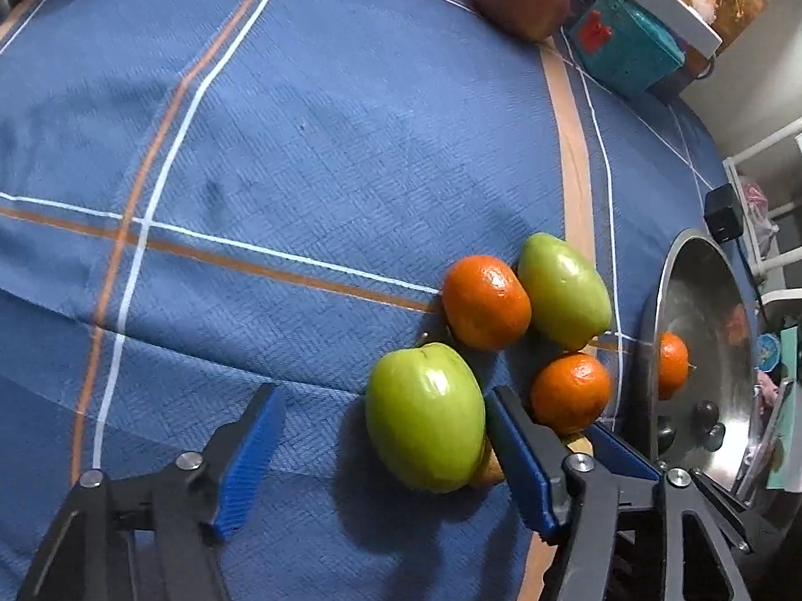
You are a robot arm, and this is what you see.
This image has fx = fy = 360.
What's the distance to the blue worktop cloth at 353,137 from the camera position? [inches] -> Roughly 5.9 in.
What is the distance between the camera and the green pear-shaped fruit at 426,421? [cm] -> Roughly 10.0 cm.
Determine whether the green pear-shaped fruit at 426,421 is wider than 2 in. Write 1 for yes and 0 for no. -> 0
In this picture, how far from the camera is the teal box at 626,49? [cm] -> Roughly 19.9 cm.
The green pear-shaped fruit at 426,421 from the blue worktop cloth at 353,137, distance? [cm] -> Roughly 11.9 cm.
